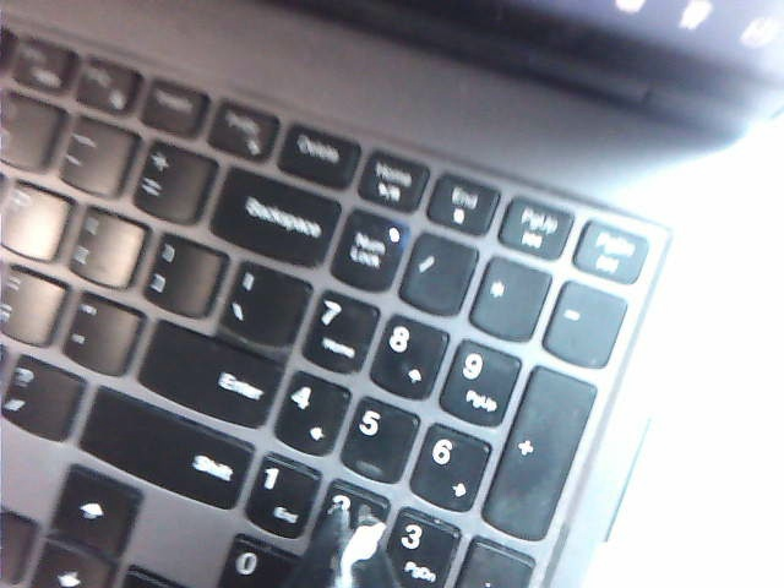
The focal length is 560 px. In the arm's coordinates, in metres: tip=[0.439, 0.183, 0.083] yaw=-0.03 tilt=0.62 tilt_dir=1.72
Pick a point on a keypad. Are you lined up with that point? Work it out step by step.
Keypad: pixel (417, 404)
Going straight down, the gripper lands at: (369, 475)
Offset right in the picture ≈ 0.010 m
Offset up in the picture ≈ 0.015 m
Picture right, in the arm's axes = (cos(yaw), sin(yaw)) = (cos(-0.03), sin(-0.03)) = (1.000, -0.030)
Picture up, in the arm's axes = (-sin(yaw), cos(yaw)) = (0.030, 1.000)
Move = offset right × picture right + offset up × picture up = 0.010 × (1.000, -0.030) + 0.015 × (0.030, 1.000) = (0.010, 0.015) m
New position = tip + move = (0.439, 0.183) + (0.010, 0.015) = (0.449, 0.198) m
Distance to move = √(0.010² + 0.015²) = 0.018 m
Lined up (within 0.02 m)? 0.018 < 0.02, so yes
